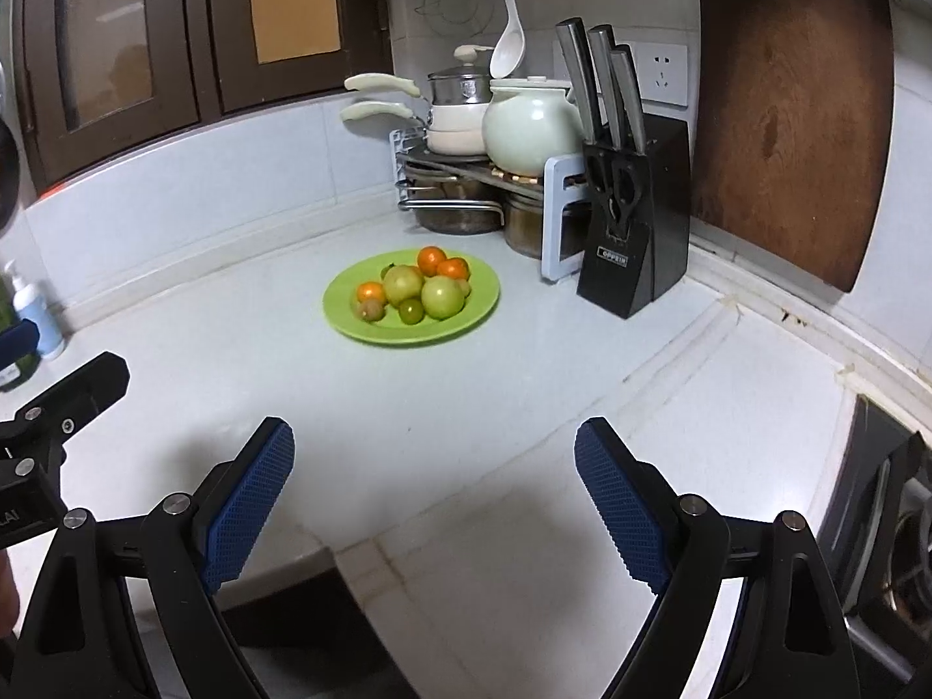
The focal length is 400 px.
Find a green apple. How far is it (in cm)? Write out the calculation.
Location: (441, 292)
Endpoints: (435, 277), (449, 317)
Size in pixels = sqrt((449 - 435)^2 + (317 - 277)^2) = 42 px
True size ≈ 4.7 cm
Distance = focal length * true size / size in pixels = 400 * 4.7 / 42 = 44.8 cm
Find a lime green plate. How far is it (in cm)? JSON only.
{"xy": [390, 330], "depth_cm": 43.5}
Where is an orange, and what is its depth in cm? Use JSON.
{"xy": [430, 257], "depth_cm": 52.2}
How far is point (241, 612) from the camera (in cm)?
21.4
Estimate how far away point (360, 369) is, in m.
0.405
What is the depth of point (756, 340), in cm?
37.5
